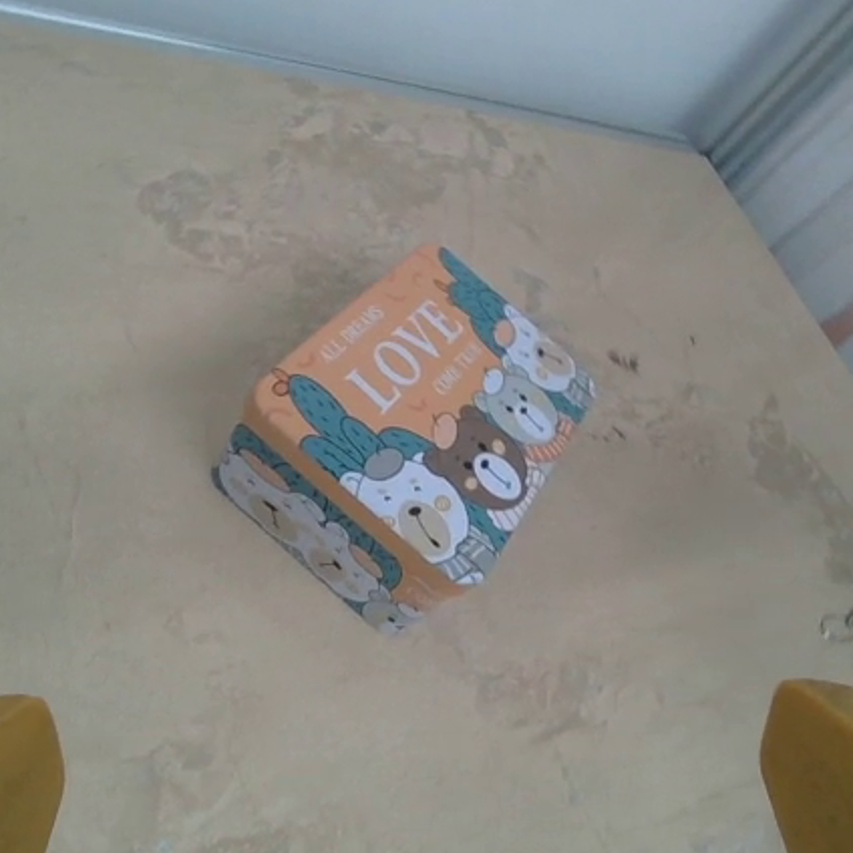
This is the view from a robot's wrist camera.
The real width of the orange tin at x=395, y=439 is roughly 12.9 centimetres.
